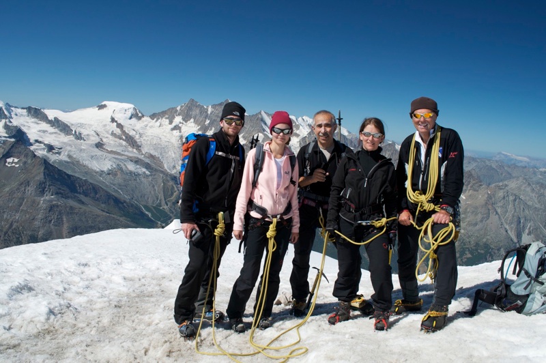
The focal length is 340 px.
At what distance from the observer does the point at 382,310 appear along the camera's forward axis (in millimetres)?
6590

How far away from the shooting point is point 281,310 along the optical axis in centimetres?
841

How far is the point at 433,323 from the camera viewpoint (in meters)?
6.04

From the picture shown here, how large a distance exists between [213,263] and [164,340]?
170 cm

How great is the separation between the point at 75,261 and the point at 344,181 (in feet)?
29.6

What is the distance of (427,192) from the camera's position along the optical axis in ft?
21.4

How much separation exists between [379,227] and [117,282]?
7.79 metres

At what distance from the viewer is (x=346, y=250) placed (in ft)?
22.7

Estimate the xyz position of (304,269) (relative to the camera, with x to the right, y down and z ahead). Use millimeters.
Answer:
(745, 2074, 7934)

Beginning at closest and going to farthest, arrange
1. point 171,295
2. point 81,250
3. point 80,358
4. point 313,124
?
point 80,358 < point 313,124 < point 171,295 < point 81,250

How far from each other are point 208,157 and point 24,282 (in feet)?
19.9

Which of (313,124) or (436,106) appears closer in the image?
(436,106)

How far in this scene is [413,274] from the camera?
7.24m

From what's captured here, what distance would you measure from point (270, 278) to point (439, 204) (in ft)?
12.0

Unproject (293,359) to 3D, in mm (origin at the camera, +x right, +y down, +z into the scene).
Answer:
(345, 3049, 5797)

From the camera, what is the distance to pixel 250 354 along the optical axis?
6.08 m

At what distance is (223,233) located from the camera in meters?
6.86

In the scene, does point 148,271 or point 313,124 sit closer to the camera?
point 313,124

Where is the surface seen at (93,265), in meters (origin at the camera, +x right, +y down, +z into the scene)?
(-5.81, 2.70, 10.91)

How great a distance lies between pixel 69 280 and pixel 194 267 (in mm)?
5175

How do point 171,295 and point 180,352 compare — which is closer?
point 180,352

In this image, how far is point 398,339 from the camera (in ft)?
19.2

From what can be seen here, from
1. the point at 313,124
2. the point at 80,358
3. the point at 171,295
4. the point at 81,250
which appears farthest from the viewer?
the point at 81,250
